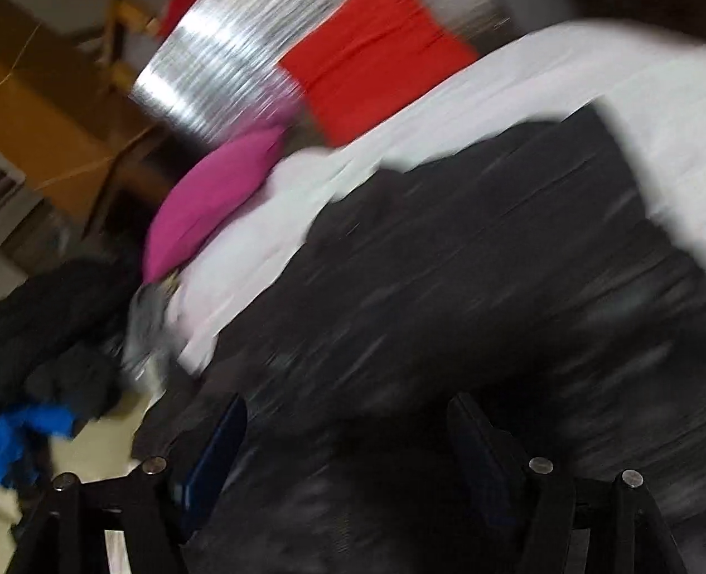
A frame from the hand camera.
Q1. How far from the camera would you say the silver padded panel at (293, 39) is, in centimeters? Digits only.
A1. 74.8

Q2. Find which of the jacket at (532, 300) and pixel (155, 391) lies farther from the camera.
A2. pixel (155, 391)

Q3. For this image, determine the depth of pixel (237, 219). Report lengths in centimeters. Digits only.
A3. 63.6

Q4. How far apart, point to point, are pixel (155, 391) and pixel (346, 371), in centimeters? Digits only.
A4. 64.4

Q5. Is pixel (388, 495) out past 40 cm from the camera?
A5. No.

